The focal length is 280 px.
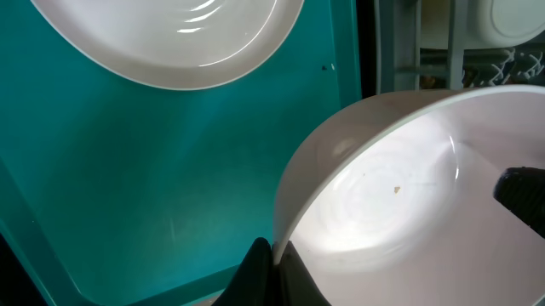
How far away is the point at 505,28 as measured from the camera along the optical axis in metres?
0.17

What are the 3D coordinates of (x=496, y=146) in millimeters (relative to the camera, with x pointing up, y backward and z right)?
(3, -113, 92)

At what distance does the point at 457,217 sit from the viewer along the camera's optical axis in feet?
0.44

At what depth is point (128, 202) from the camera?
9.16 inches

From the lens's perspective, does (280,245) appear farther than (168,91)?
No

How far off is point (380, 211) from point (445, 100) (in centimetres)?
7.9

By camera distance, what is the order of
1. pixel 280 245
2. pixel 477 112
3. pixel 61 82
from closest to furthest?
1. pixel 280 245
2. pixel 477 112
3. pixel 61 82

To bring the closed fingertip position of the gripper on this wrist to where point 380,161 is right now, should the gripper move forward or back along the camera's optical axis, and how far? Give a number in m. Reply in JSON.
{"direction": "forward", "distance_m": 0.025}

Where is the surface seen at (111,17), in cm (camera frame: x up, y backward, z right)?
(9.4, -18.8, -11.1)

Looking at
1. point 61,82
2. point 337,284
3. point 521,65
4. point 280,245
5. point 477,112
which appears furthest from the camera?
point 521,65

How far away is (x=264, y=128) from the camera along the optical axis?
0.823 ft

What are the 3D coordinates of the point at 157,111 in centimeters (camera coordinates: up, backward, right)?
(3.3, -21.9, -9.2)

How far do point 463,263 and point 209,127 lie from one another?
0.19m

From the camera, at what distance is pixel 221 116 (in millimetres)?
236

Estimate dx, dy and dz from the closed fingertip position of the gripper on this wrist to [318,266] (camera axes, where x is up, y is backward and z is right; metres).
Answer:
(-0.021, -0.040, 0.023)

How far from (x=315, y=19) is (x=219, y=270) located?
0.836ft

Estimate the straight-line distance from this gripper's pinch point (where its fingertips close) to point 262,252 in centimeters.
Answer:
1.6

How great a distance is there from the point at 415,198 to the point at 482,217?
30 mm

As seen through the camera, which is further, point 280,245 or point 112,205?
point 112,205

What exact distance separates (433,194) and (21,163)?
272 millimetres

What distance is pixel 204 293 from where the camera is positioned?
0.27 meters

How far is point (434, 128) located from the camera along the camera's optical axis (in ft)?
0.38

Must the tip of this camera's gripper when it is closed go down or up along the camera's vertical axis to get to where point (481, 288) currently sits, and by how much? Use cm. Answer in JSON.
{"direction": "down", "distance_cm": 2.7}

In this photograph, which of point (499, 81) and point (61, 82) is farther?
point (499, 81)

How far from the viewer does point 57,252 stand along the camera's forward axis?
0.23 metres

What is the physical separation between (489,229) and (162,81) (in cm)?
21.1

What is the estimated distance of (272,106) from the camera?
24.7cm
